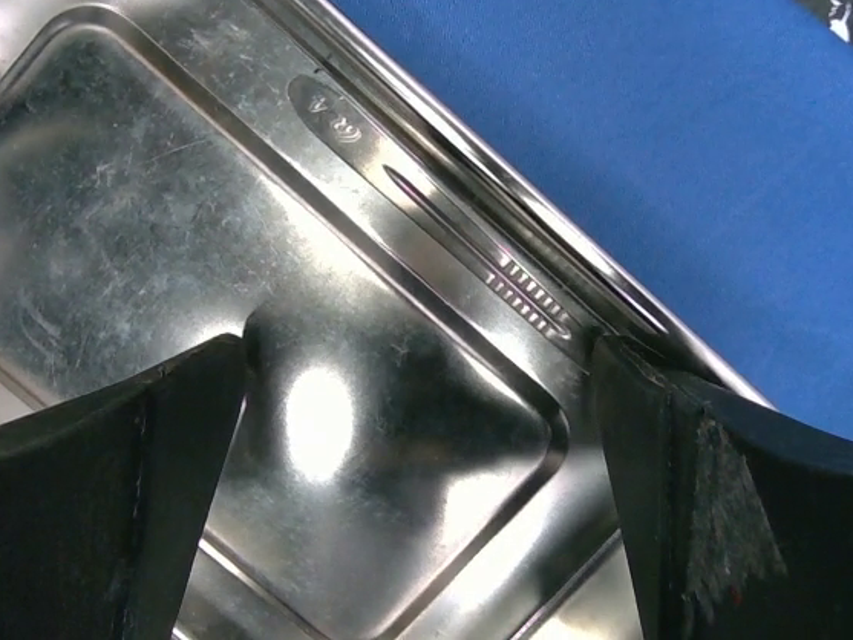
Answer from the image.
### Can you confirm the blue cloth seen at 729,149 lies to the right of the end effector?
Yes.

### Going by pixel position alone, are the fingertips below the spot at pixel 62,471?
No.

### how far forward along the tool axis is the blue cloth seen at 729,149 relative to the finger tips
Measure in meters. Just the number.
0.038

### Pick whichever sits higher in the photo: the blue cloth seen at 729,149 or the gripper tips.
The blue cloth seen at 729,149.

